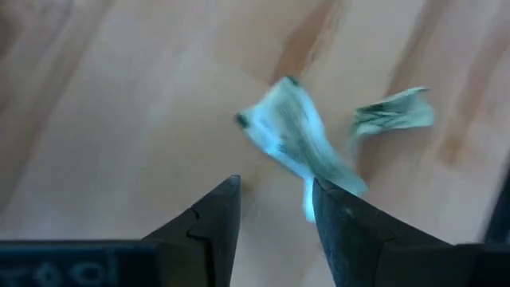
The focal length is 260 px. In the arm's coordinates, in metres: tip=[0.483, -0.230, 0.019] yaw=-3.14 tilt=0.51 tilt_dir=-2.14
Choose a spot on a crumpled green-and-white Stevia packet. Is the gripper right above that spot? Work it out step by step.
Crumpled green-and-white Stevia packet: pixel (295, 143)
Where the gripper would land: (274, 189)
Error right in the picture: about 0.006 m
Error up in the picture: about 0.020 m
Picture right, in the arm's axes = (cos(yaw), sin(yaw)) = (cos(-3.14), sin(-3.14)) = (-1.000, -0.002)
Picture up, in the arm's axes = (-sin(yaw), cos(yaw)) = (0.002, -1.000)
Move = error right * picture right + error up * picture up = 0.006 * (-1.000, -0.002) + 0.020 * (0.002, -1.000) = (-0.006, -0.020) m
Target = tip + move = (0.483, -0.230) + (-0.006, -0.020) = (0.477, -0.250) m
Length of the move = sqrt((-0.006)^2 + (-0.020)^2) = 0.021 m
Lined up (within 0.02 m)? 0.021 >= 0.02, so no
